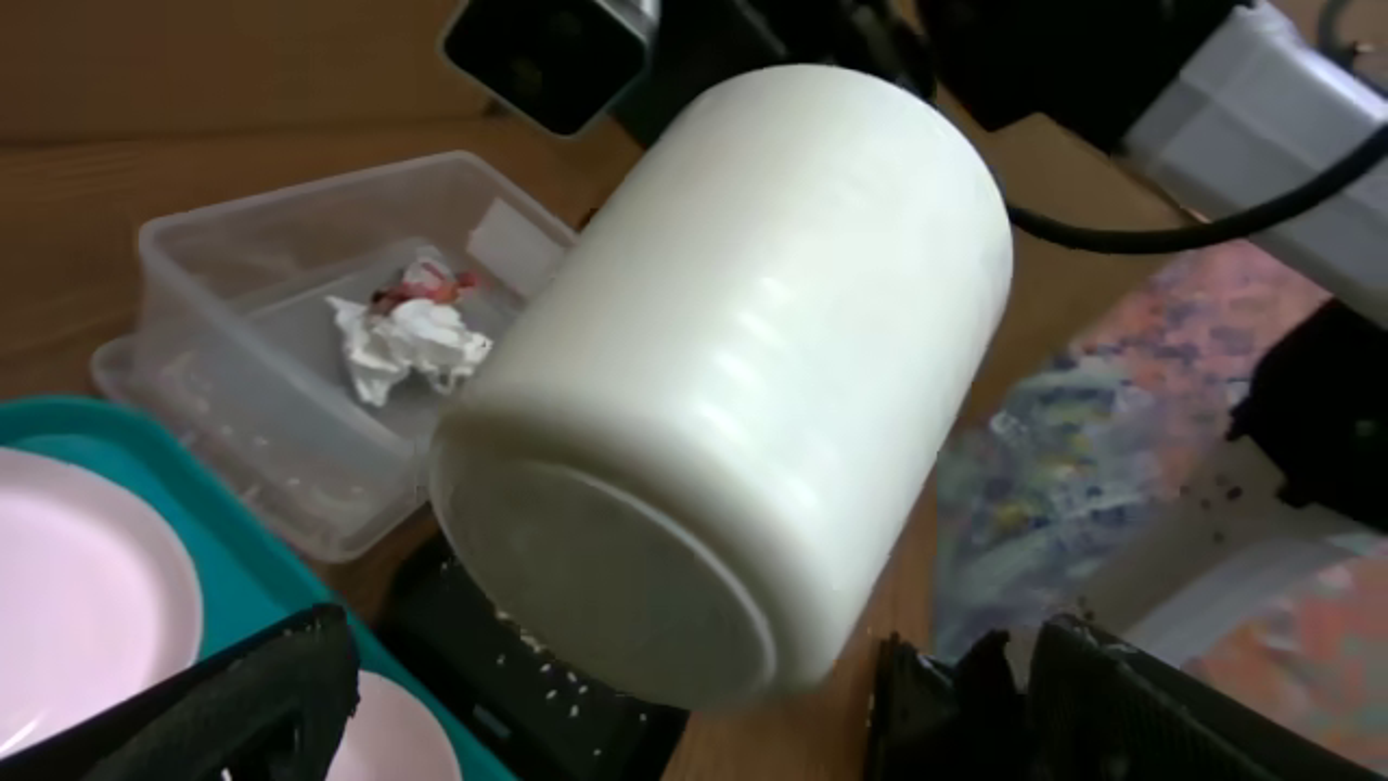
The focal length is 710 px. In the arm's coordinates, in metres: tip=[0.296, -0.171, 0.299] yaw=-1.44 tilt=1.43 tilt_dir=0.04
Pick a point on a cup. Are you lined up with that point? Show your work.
Cup: at (738, 369)
Spot straight below the gripper: (690, 642)
Error right in the image ≈ -0.015 m (as if seen from straight overhead; perspective puts the point's pixel right of the landing spot)
Error up in the image ≈ 0.013 m
Image right, in the arm's axes = (cos(yaw), sin(yaw)) = (cos(-1.44), sin(-1.44)) = (0.130, -0.991)
Image up, in the arm's axes = (-sin(yaw), cos(yaw)) = (0.991, 0.130)
Move = error right · image right + error up · image up = -0.015 · (0.130, -0.991) + 0.013 · (0.991, 0.130) = (0.011, 0.017) m
Target = tip + move = (0.296, -0.171) + (0.011, 0.017) = (0.307, -0.154) m
Length of the move = √(0.011² + 0.017²) = 0.02025 m
Lined up (within 0.02 m)? 0.02025 ≥ 0.02, so no
